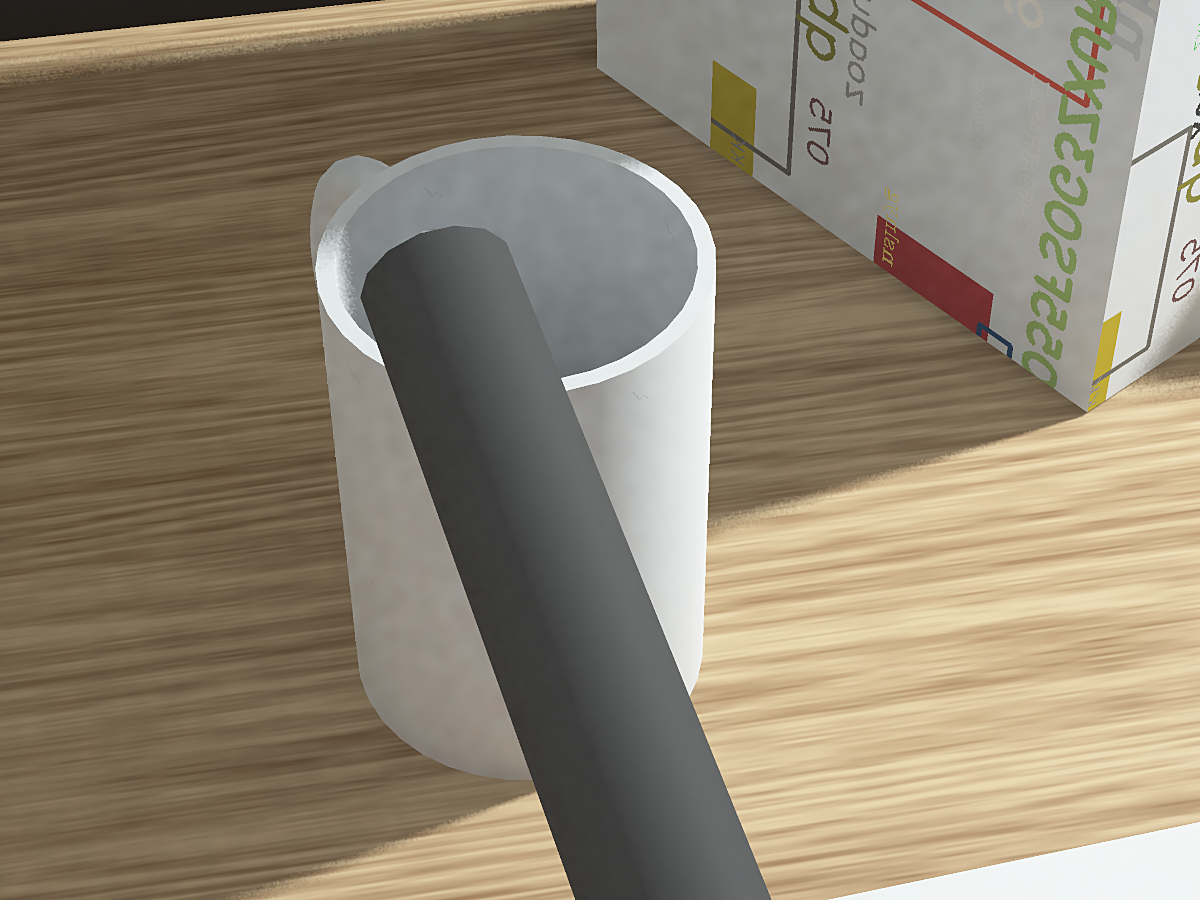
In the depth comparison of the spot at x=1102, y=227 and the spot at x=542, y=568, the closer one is the spot at x=542, y=568.
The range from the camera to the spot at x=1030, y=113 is 19.8 inches.
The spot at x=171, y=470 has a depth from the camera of 20.6 inches.
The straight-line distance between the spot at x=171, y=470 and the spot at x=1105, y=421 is 7.6 inches.
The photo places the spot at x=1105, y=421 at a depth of 20.9 inches.
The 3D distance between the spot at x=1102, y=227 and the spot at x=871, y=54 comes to 2.6 inches.
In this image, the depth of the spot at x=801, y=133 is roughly 22.3 inches.
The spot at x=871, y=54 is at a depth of 21.0 inches.
